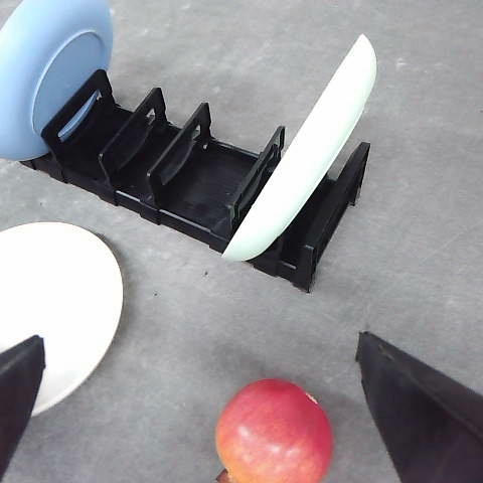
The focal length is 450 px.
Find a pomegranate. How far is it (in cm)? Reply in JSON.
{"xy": [275, 432], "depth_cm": 29.5}
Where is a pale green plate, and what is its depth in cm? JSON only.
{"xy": [305, 152], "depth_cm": 28.8}
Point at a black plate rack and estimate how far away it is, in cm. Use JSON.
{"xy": [193, 182], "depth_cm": 49.6}
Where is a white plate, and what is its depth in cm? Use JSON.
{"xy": [22, 292], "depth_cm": 46.5}
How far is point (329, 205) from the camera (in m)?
0.37
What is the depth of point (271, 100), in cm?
54.7
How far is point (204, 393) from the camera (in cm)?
38.6
